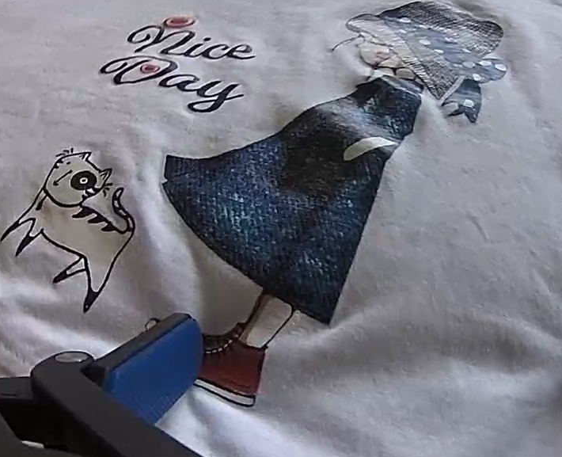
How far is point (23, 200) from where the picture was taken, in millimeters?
183
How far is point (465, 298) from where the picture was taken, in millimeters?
143
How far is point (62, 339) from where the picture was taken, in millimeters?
150
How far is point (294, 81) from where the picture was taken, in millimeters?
205
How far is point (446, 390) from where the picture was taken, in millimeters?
130
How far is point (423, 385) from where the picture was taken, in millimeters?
132
